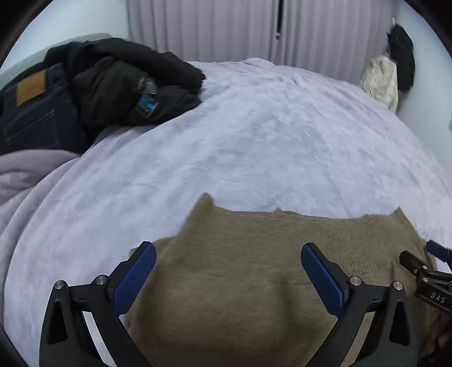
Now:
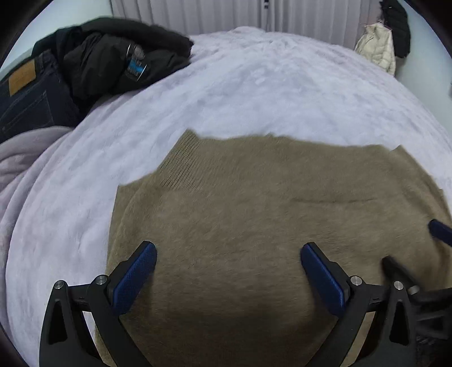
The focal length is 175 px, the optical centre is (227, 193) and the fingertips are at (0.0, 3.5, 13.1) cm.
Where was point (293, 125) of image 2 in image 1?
[300, 195]
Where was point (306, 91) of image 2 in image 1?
[315, 150]
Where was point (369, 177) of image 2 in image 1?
[365, 252]
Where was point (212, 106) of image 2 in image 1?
[223, 166]
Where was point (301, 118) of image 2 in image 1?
[308, 185]
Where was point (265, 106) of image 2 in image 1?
[275, 170]
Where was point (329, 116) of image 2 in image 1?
[334, 182]
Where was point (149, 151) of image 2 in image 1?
[159, 211]
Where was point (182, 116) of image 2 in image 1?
[193, 175]
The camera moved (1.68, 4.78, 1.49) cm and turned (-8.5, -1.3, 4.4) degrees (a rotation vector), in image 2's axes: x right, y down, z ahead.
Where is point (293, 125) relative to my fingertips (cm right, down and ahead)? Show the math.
Same point in image 1: (300, 195)
Lens distortion: too large to triangulate
Depth by eye ~ 18.7 cm
Right of the camera ~ 7.9 cm
Down from the camera ~ -8.1 cm
From the fingertips = (right, down, depth) - fingertips = (7.9, -8.1, 18.7) - (0.0, 3.5, 13.1) = (7.9, -11.6, 5.6) cm
Between the fingers? no
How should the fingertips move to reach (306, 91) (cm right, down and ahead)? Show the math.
Same point in image 1: (315, 150)
Lens distortion: too large to triangulate
Depth by eye ~ 23.6 cm
Right of the camera ~ 13.4 cm
Down from the camera ~ -17.2 cm
From the fingertips = (right, down, depth) - fingertips = (13.4, -17.2, 23.6) - (0.0, 3.5, 13.1) = (13.4, -20.7, 10.5) cm
Between the fingers? no
